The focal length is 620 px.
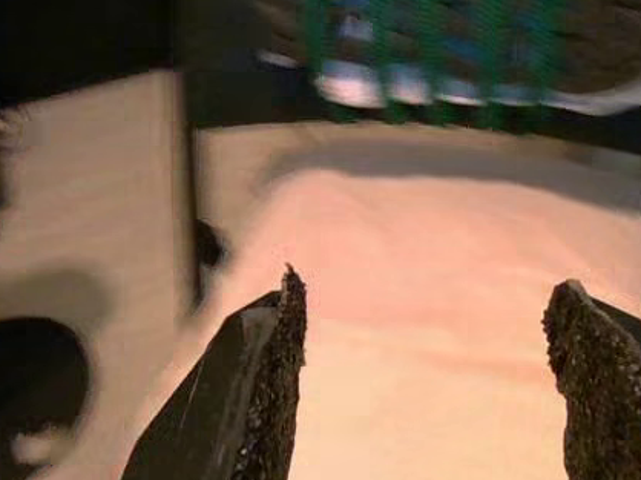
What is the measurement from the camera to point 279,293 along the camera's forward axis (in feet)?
0.337

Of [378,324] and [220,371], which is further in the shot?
[378,324]

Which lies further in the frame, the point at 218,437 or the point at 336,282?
the point at 336,282

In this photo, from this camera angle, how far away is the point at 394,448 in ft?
0.927

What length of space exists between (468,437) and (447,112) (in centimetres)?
20.7

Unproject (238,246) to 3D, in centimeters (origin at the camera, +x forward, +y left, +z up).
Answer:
(44.3, 5.7, -0.5)

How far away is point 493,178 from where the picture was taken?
1.452 feet

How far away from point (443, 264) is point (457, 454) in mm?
122

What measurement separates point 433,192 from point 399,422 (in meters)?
0.188

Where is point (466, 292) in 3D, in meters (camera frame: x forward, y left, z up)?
(0.346, -0.083, -0.030)

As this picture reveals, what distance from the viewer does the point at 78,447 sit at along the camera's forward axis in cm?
93.0

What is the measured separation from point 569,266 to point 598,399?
29.5 cm

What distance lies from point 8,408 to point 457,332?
0.878 m

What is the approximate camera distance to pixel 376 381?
30.5 cm

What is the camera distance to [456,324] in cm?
32.8

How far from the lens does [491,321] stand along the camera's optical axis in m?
0.328

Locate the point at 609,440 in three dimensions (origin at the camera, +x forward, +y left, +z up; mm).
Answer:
(82, -40, -28)

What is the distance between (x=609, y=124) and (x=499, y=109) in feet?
0.229

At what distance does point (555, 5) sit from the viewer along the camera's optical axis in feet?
1.088

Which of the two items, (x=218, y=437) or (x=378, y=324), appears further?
(x=378, y=324)

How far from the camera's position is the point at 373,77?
1.267 ft
